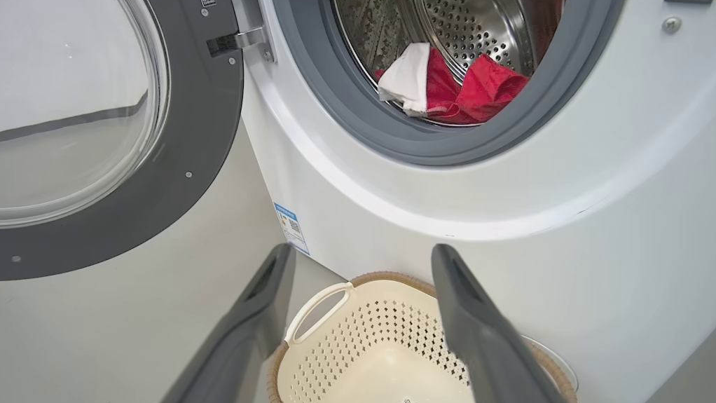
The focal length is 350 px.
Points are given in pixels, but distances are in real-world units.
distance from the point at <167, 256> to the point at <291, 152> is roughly 499 mm
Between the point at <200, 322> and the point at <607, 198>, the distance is 662 mm.
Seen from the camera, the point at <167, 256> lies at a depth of 805 mm.
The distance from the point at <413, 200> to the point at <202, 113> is 283 mm.
